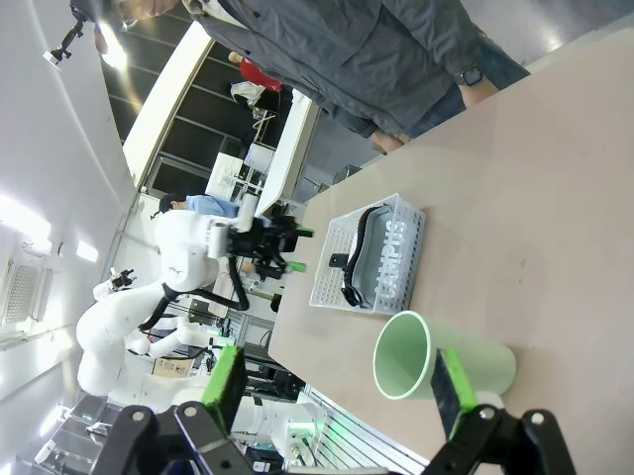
What's the depth of pixel <496, 322> in this frame? Write numbers in words.
Forty-five centimetres
Order pixel <539, 123> and pixel <179, 427> by distance to the camera: which is closest?
Pixel <179, 427>
depth from camera for pixel <470, 279>
Write numbers in words.
Fifty-three centimetres
Which one is closer up, pixel <597, 201> or pixel <416, 72>?
Pixel <597, 201>
distance from camera to pixel <504, 119>? Write numbers in words.
Fifty-one centimetres
Using depth, how far is pixel <496, 322> from pixel <470, 279>? Write numbers in words.
Ten centimetres
